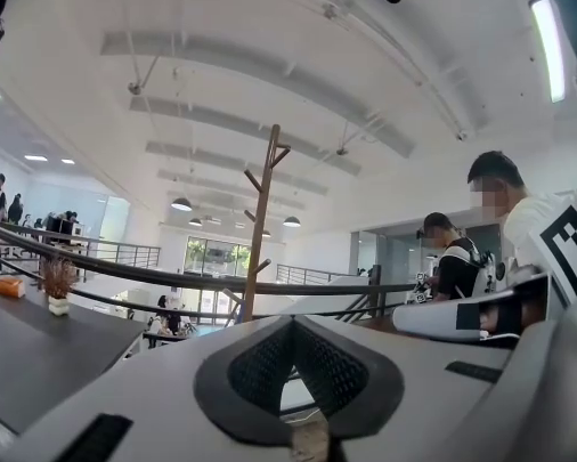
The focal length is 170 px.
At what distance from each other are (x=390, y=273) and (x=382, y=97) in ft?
15.491

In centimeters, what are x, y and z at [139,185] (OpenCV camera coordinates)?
(-411.3, -125.6, 388.0)

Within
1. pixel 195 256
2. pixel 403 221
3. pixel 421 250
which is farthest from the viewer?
pixel 195 256

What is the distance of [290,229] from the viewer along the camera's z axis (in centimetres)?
663.5

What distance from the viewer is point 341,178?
449.6 centimetres

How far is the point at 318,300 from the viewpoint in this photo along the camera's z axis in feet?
9.564

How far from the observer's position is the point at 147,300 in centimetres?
465.1

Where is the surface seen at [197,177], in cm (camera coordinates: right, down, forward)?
(-270.5, -159.6, 473.6)

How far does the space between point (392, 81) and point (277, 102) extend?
173.2cm

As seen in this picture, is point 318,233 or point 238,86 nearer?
point 238,86

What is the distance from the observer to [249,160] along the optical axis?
4.156m

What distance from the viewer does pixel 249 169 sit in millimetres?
4371

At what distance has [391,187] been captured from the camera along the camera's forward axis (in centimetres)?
348.2

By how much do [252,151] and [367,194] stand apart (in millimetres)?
2966

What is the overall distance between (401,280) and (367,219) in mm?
2335

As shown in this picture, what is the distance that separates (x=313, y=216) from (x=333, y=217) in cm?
91.9

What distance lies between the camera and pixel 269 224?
6426mm

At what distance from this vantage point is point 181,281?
928 mm

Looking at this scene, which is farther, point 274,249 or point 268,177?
point 274,249

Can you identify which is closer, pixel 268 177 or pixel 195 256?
pixel 268 177

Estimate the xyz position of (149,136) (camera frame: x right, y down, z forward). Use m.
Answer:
(-3.210, -2.181, 3.103)

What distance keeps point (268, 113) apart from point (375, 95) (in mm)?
1785

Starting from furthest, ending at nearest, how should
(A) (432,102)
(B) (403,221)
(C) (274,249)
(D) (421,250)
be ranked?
(C) (274,249) → (D) (421,250) → (B) (403,221) → (A) (432,102)
